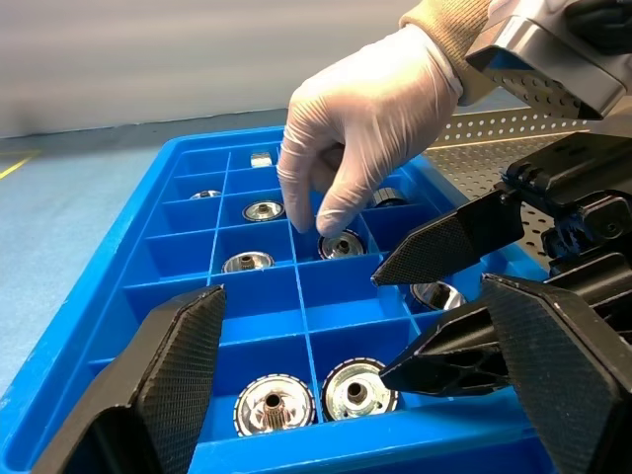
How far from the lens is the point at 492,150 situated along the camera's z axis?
0.50 m

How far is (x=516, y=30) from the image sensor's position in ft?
0.42

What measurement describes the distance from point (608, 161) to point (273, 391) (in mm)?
161

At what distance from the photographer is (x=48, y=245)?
36.8 centimetres

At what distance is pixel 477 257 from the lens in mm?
183

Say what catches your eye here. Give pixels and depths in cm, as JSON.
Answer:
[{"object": "metal rollers", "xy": [340, 245], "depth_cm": 25.4}]

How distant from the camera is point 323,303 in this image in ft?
0.80

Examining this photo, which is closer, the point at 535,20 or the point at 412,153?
the point at 535,20

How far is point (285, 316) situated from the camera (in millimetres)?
238

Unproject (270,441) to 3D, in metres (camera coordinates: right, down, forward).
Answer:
(-0.015, 0.064, 0.122)

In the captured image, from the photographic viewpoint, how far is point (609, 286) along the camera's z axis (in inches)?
4.43

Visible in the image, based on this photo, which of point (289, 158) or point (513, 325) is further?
point (289, 158)

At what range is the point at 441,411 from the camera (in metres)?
0.13

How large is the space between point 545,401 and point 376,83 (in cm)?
15.8

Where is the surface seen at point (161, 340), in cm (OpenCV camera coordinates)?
(-2.8, 1.8, 7.1)

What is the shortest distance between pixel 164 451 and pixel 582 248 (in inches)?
5.61

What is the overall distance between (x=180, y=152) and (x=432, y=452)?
1.032ft

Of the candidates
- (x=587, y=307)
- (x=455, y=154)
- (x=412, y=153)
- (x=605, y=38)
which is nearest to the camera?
(x=587, y=307)
